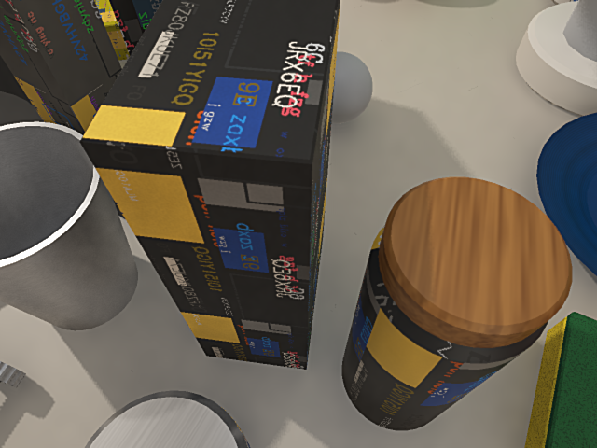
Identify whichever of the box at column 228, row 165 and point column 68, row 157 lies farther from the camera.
point column 68, row 157
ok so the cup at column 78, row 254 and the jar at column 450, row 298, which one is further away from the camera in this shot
cup
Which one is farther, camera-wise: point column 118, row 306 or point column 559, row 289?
point column 118, row 306
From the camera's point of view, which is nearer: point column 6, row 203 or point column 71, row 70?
point column 71, row 70
